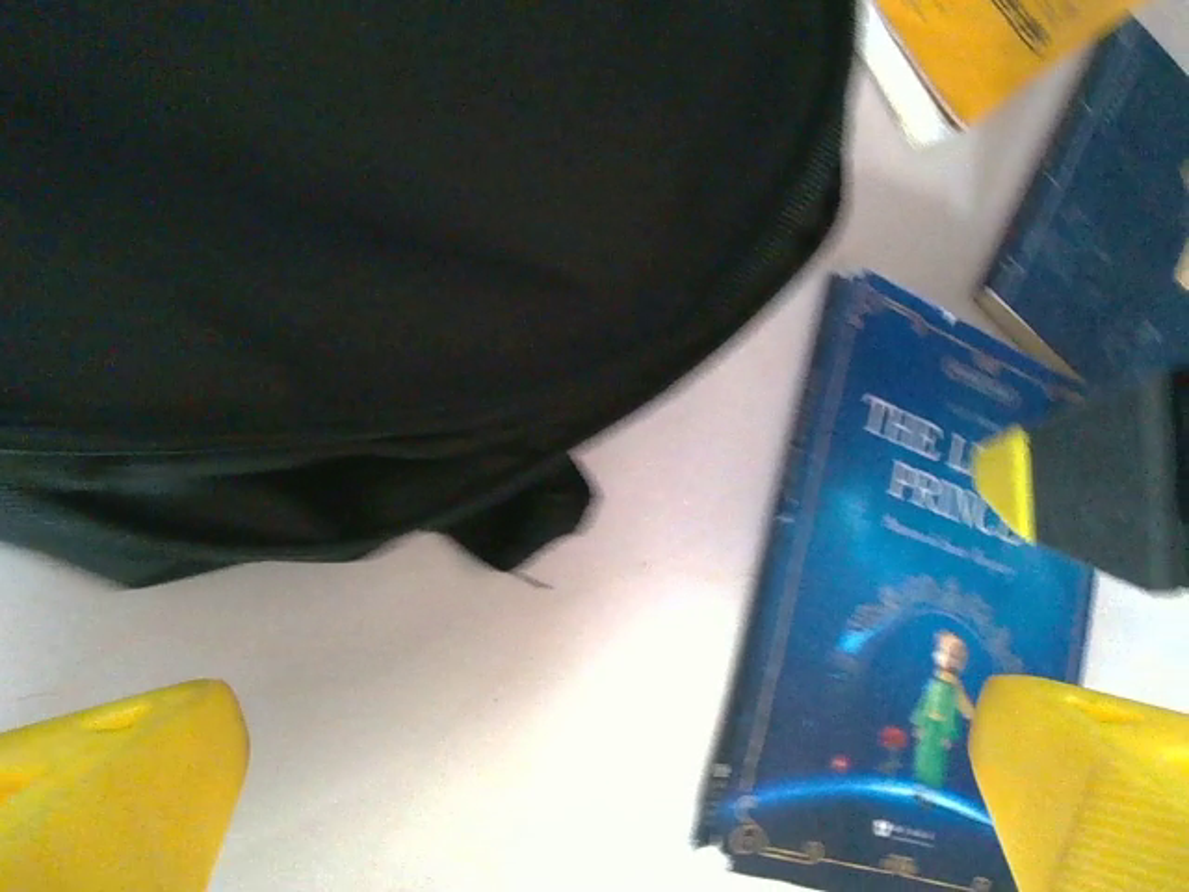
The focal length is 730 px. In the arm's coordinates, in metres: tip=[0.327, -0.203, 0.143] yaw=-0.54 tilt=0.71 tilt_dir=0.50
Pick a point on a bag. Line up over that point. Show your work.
Bag: pixel (601, 199)
Going straight down, the gripper lands at: (432, 630)
Error right in the picture ≈ 0.030 m
Error up in the picture ≈ 0.109 m
Picture right, in the arm's axes = (cos(yaw), sin(yaw)) = (cos(-0.54), sin(-0.54)) = (0.858, -0.514)
Picture up, in the arm's axes = (-sin(yaw), cos(yaw)) = (0.514, 0.858)
Move = error right × picture right + error up × picture up = 0.030 × (0.858, -0.514) + 0.109 × (0.514, 0.858) = (0.082, 0.078) m
Target = tip + move = (0.327, -0.203) + (0.082, 0.078) = (0.409, -0.125) m
Distance to move = √(0.082² + 0.078²) = 0.113 m
Lined up already (within 0.02 m)? 0.113 ≥ 0.02, so no
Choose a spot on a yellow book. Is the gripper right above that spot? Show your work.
Yellow book: pixel (976, 51)
Going straight down, the gripper lands at: (432, 630)
Error right in the picture ≈ 0.211 m
Error up in the picture ≈ 0.221 m
Picture right, in the arm's axes = (cos(yaw), sin(yaw)) = (cos(-0.54), sin(-0.54)) = (0.858, -0.514)
Picture up, in the arm's axes = (-sin(yaw), cos(yaw)) = (0.514, 0.858)
Move = error right × picture right + error up × picture up = 0.211 × (0.858, -0.514) + 0.221 × (0.514, 0.858) = (0.295, 0.081) m
Target = tip + move = (0.327, -0.203) + (0.295, 0.081) = (0.622, -0.122) m
Distance to move = √(0.295² + 0.081²) = 0.306 m
Lined up (within 0.02 m)? 0.306 ≥ 0.02, so no
